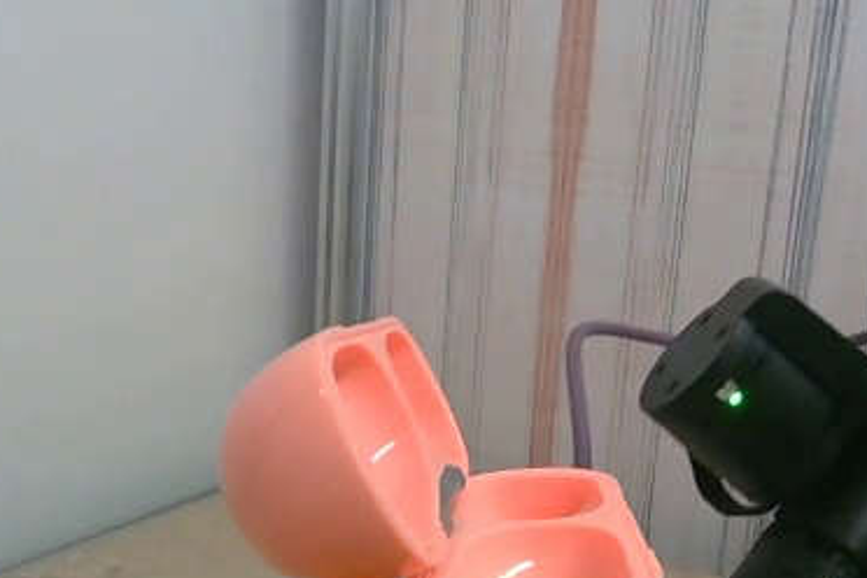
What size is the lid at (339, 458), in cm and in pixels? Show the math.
Actual size ≈ 2.1 cm
Endpoints: (286, 352), (399, 577)
Size in the image = sqrt((399 - 286)^2 + (577 - 352)^2) = 252 px
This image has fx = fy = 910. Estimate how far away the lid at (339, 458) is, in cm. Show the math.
Depth = focal length * actual size / size in the image = 910 * 2.1 / 252 = 7.6 cm
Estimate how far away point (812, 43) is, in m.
0.736
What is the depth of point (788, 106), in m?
0.752
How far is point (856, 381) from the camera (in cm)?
32.8
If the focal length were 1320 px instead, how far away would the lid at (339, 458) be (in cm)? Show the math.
Depth = focal length * actual size / size in the image = 1320 * 2.1 / 252 = 11.0 cm
